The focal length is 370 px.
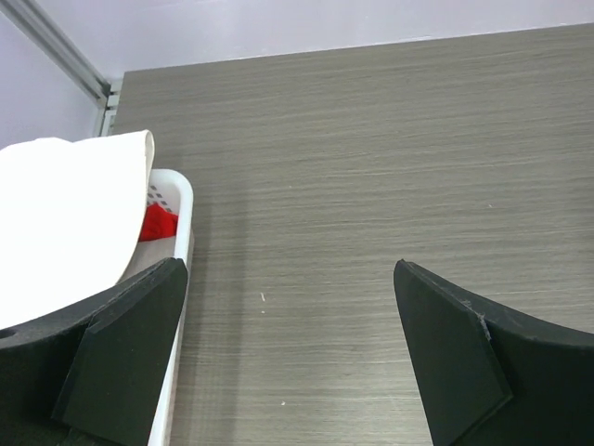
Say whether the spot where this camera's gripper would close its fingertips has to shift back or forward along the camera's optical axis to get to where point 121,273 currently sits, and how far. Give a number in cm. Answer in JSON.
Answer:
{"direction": "forward", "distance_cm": 20.7}

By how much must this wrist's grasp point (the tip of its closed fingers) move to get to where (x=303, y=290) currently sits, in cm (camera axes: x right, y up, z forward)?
(1.1, -5.9, 28.5)

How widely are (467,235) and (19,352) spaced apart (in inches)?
17.49

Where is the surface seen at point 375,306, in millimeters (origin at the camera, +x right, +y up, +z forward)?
(89, -93, 417)

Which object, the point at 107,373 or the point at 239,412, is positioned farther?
the point at 239,412

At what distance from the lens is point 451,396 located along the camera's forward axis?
3.86 inches

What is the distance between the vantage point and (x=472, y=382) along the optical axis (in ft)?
0.284

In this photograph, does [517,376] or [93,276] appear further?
[93,276]

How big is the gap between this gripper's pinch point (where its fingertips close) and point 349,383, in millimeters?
294

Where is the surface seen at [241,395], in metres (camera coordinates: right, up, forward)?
(-0.063, -0.190, 0.404)

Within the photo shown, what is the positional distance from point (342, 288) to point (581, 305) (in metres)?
0.256

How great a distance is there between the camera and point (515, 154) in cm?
45.4

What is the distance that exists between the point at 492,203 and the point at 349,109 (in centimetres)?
22.4

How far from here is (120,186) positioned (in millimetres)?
377

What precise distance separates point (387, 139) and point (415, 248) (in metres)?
0.153

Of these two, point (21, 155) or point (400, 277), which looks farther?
point (21, 155)

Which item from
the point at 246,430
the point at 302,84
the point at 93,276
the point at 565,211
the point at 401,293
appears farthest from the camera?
the point at 302,84

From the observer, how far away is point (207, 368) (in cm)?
41.9

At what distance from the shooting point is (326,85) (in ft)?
1.737

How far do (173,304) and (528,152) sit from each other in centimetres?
47.7

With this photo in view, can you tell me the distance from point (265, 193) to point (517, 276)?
315mm

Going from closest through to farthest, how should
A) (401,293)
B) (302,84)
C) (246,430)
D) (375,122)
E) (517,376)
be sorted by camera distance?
(517,376) < (401,293) < (246,430) < (375,122) < (302,84)

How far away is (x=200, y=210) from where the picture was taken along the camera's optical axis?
48.8 cm

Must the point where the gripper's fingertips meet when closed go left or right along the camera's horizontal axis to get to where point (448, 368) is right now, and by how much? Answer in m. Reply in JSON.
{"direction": "right", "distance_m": 0.045}

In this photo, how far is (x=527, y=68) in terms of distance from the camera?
493 mm

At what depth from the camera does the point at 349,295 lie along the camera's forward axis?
1.395ft

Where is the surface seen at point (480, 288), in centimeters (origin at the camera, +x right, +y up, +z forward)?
(20.5, -7.1, 40.8)
